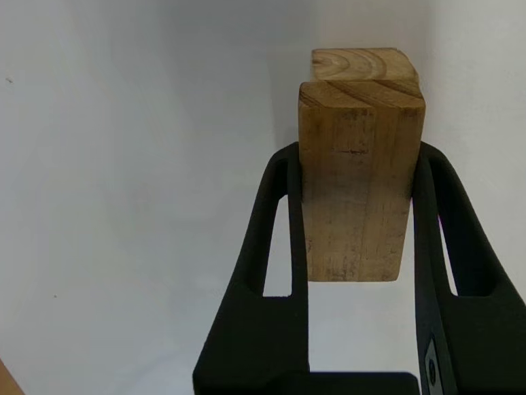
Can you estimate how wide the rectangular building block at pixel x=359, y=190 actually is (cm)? Probably around 3.1 centimeters.
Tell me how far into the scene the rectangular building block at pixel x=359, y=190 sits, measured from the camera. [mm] It's about 124 millimeters away.
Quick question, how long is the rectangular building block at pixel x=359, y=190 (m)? around 0.073 meters
